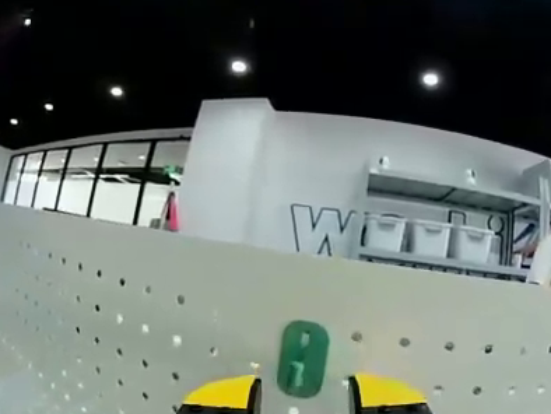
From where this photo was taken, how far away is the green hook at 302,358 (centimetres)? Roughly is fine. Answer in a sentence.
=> In this image, the depth of the green hook at 302,358 is roughly 14 centimetres.
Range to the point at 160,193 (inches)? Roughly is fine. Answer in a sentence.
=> The distance between the lens and the point at 160,193 is 141 inches.
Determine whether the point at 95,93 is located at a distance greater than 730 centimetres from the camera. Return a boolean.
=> False
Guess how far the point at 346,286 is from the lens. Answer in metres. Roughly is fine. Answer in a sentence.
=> The z-distance from the camera to the point at 346,286 is 0.14 metres.
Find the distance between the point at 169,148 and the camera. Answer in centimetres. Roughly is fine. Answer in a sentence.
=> The point at 169,148 is at a depth of 370 centimetres.
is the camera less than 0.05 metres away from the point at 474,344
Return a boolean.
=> False
